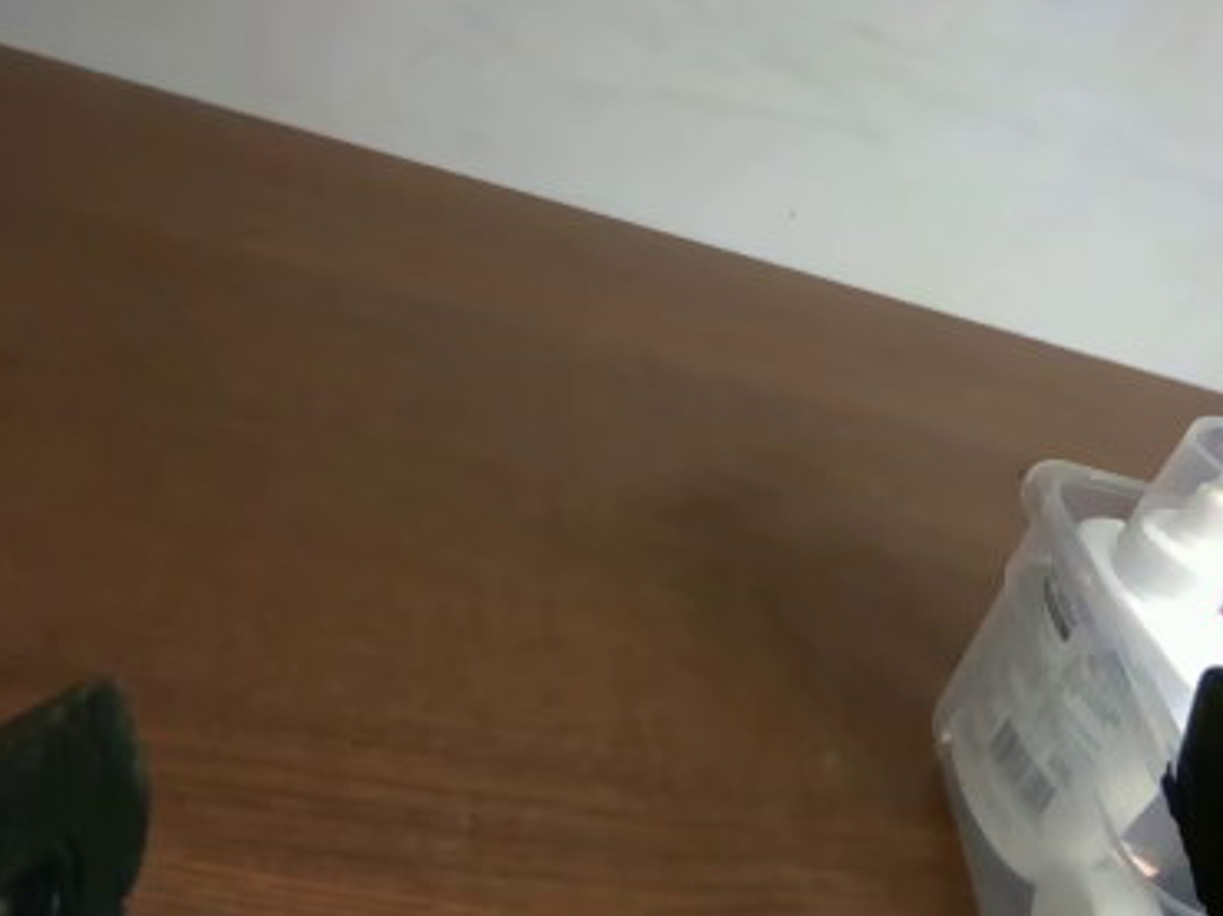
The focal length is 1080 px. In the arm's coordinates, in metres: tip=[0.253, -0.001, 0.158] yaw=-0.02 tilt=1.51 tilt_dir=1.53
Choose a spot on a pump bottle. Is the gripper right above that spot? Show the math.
Pump bottle: at (1165, 550)
Going straight down, the gripper lands: below the picture
Gap right in the picture ≈ 0.151 m
Gap up in the picture ≈ 0.145 m
Picture right, in the arm's axes = (cos(yaw), sin(yaw)) = (cos(-0.02), sin(-0.02)) = (1.000, -0.020)
Picture up, in the arm's axes = (-sin(yaw), cos(yaw)) = (0.020, 1.000)
Move = gap right × picture right + gap up × picture up = 0.151 × (1.000, -0.020) + 0.145 × (0.020, 1.000) = (0.154, 0.142) m
Goal = tip + move = (0.253, -0.001) + (0.154, 0.142) = (0.407, 0.141) m
Length of the move = √(0.154² + 0.142²) = 0.209 m
Lined up (within 0.02 m)? 0.209 ≥ 0.02, so no
